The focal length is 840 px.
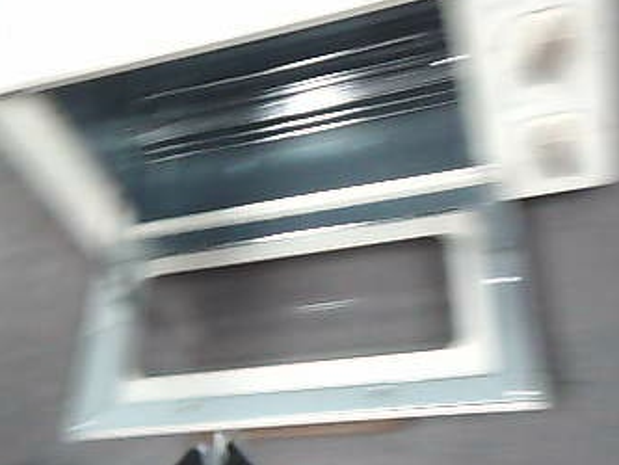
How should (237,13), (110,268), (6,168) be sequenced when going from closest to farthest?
(237,13) → (110,268) → (6,168)

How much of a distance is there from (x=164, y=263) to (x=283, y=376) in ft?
0.468

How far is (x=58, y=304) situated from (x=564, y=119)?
0.386 meters

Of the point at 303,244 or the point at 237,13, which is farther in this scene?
the point at 303,244

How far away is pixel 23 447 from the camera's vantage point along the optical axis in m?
0.567

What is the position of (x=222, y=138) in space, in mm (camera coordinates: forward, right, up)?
(619, -64, 69)

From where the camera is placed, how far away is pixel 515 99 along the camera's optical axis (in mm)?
492

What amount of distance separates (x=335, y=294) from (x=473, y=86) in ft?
0.565

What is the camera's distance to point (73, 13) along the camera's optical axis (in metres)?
0.511

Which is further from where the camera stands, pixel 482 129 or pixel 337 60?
pixel 337 60

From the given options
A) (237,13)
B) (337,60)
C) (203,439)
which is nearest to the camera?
(237,13)

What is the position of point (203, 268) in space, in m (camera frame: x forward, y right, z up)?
(0.623, -0.079, -0.027)

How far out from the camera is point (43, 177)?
1.796 ft

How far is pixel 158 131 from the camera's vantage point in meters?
0.628

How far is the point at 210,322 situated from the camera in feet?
1.950

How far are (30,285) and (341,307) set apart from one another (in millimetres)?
262

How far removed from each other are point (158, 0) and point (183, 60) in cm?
8.2

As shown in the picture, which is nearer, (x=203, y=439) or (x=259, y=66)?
(x=203, y=439)

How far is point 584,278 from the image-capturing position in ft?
1.783

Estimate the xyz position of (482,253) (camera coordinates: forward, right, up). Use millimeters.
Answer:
(565, 112, -15)

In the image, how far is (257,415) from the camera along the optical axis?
51.8cm

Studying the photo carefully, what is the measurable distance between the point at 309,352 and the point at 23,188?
0.333m

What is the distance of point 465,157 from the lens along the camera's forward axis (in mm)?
567
